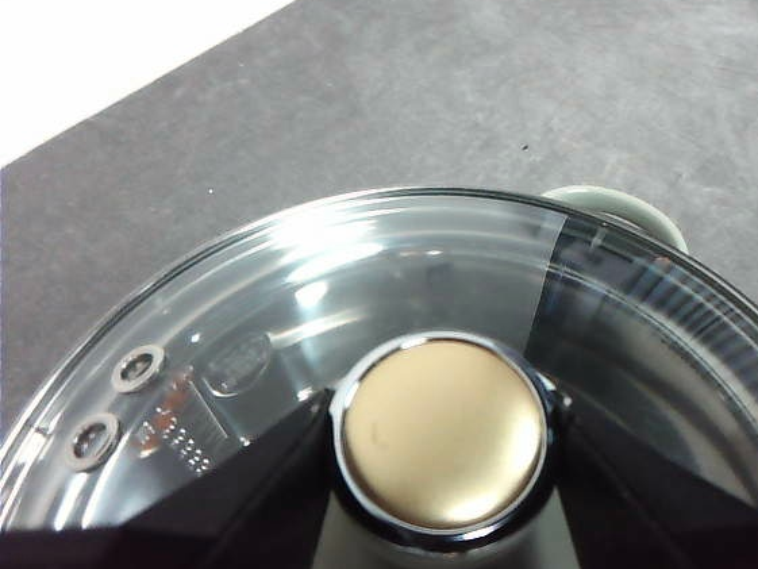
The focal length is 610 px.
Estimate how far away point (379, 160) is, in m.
0.447
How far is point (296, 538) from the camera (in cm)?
10.2
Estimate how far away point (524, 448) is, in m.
0.106
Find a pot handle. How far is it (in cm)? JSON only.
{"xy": [626, 207], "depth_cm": 25.3}
